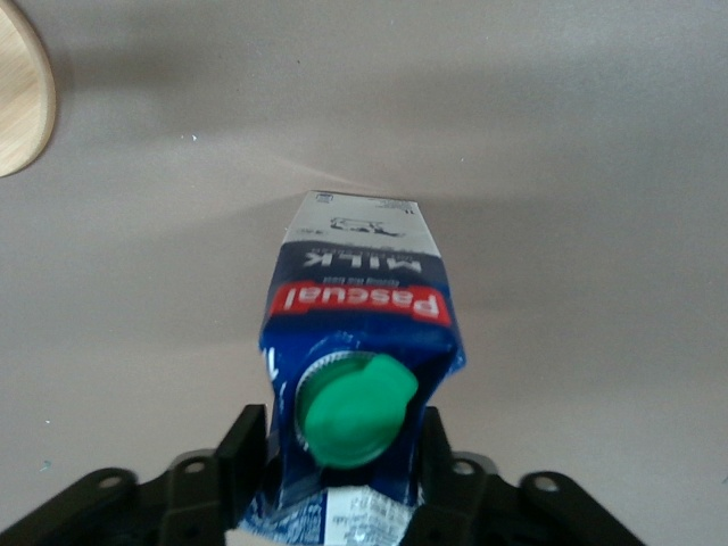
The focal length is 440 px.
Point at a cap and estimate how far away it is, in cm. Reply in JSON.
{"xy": [353, 403], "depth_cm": 12.1}
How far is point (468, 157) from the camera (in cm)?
29.0
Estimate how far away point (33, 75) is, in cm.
25.6
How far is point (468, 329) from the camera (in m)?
0.341
